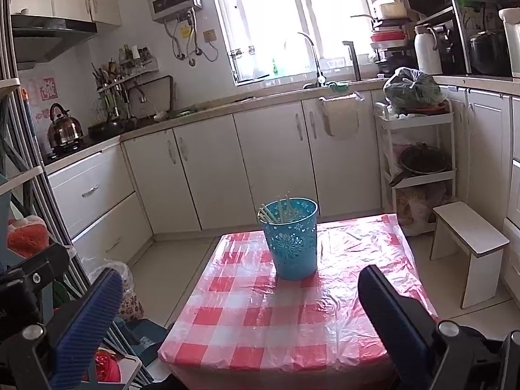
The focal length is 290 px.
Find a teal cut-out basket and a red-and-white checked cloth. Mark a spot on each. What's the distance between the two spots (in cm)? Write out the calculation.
Teal cut-out basket: pixel (292, 243), depth ≈ 60.4 cm
Red-and-white checked cloth: pixel (260, 347), depth ≈ 47.2 cm
Difference in the image plane ≈ 18.7 cm
Depth difference = 60.4 - 47.2 = 13.2 cm
Straight-line distance = √(difference in the image plane² + depth difference²) = √(18.7² + 13.2²) = 22.9 cm
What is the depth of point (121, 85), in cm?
200.4
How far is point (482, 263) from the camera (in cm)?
72.2
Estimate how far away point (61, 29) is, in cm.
123.8
